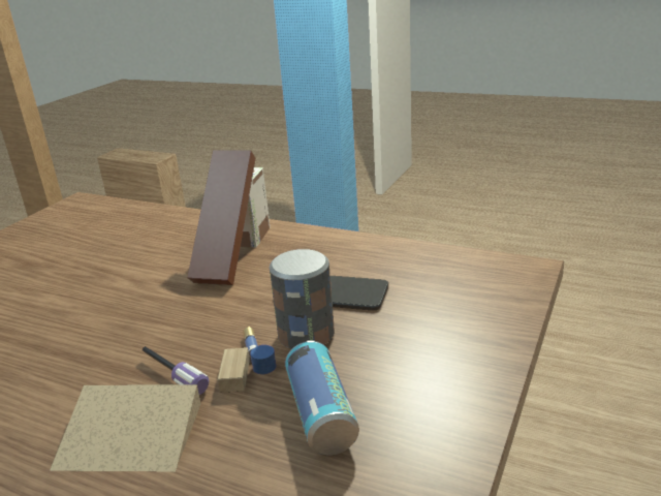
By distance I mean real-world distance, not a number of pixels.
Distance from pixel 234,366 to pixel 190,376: 0.053 m
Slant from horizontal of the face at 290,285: 90 degrees
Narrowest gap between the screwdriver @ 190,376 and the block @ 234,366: 0.012 m
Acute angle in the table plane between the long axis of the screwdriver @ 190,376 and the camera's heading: 46 degrees
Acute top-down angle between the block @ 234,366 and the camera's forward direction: 1 degree
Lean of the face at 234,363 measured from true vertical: 90 degrees
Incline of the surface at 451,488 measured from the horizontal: 0 degrees
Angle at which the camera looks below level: 27 degrees
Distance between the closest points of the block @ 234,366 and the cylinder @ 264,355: 0.005 m
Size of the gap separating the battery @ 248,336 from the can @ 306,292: 0.028 m
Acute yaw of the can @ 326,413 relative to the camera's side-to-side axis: 77 degrees
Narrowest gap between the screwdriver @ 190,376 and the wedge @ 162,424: 0.007 m
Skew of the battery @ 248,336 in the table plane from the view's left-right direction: 75 degrees
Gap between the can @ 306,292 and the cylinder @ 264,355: 0.028 m
